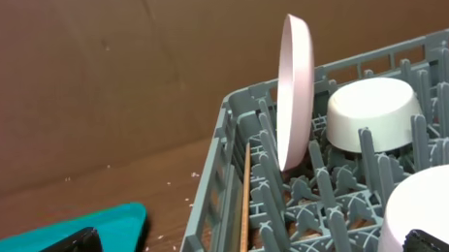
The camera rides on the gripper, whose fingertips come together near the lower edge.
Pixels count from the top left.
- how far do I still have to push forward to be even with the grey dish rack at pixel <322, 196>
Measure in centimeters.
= 16
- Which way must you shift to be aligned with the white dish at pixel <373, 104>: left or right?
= right
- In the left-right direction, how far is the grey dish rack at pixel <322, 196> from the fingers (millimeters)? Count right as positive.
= 62
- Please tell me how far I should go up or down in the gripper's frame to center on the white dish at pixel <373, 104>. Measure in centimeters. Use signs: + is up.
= -5
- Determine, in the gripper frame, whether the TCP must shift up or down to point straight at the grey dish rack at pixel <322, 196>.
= down
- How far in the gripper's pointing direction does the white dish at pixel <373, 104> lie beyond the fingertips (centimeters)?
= 26
